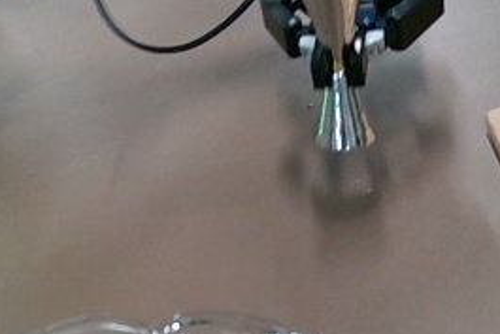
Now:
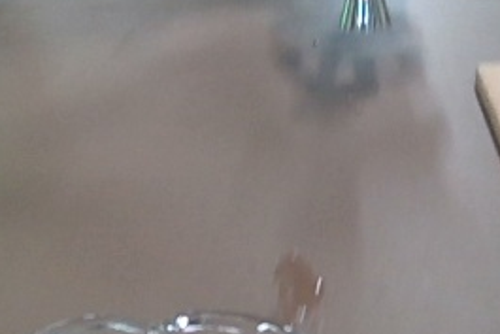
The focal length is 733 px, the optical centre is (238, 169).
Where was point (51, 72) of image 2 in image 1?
[47, 203]
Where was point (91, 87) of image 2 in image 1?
[89, 216]
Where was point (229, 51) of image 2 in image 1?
[222, 137]
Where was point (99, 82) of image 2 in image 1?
[96, 207]
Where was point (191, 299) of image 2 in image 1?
out of view
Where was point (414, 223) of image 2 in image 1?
out of view
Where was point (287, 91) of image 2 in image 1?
[290, 181]
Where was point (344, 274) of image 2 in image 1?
out of view
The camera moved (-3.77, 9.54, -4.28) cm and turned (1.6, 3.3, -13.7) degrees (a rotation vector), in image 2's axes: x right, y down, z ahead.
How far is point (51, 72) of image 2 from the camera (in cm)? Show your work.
Match in image 1: (47, 203)
Lens distortion: small
Without the rotation = (47, 203) rotated by (-1.6, -3.3, 13.7) degrees = (-4, 172)
Shift in y = 172 - 72 = 100 px
Pixels from centre = 172 - 169 = 3 px
Depth = (focal length * move down - pixels from centre * move ahead) / shift = (733 * 9.54 - 3 * (-4.28)) / 100 = (6992.82 - (-12.84)) / 100 = 7005.66 / 100 = 70.1 cm
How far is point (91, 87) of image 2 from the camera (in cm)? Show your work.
Match in image 1: (89, 216)
Lens distortion: small
Without the rotation = (89, 216) rotated by (-1.6, -3.3, 13.7) degrees = (35, 195)
Shift in y = 195 - 87 = 108 px
Pixels from centre = 195 - 169 = 26 px
Depth = (focal length * move down - pixels from centre * move ahead) / shift = (733 * 9.54 - 26 * (-4.28)) / 108 = (6992.82 - (-111.28)) / 108 = 7104.1 / 108 = 65.8 cm
